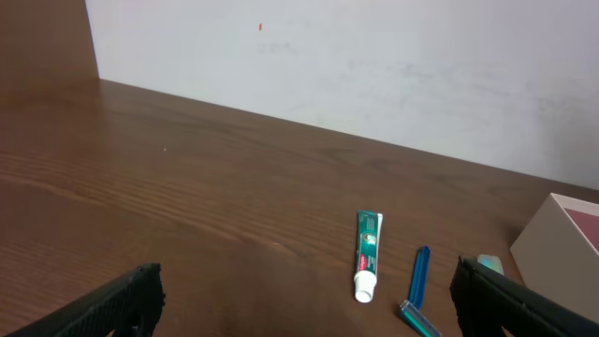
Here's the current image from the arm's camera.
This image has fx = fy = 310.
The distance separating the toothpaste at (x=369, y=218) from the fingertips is 290 mm.
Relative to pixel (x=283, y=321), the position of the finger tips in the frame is higher.
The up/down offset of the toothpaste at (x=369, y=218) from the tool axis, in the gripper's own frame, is 146 mm down.
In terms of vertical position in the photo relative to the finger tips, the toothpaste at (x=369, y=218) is further up.
